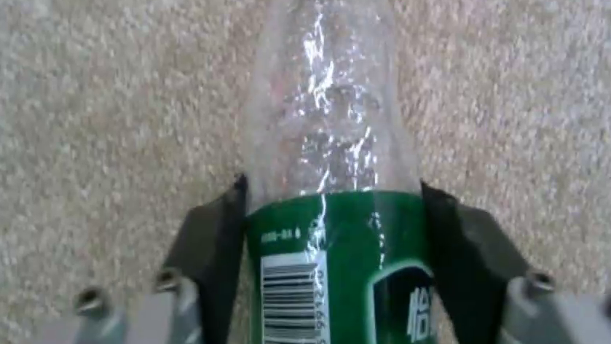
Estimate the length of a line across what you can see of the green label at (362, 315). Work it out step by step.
True size ≈ 5.4 cm
Edges: (251, 322), (430, 312)
Apparent size = √((430 - 251)² + (322 - 312)²) = 179 px
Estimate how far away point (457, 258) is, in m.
0.10
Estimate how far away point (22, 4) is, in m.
0.13
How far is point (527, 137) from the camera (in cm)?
17.3
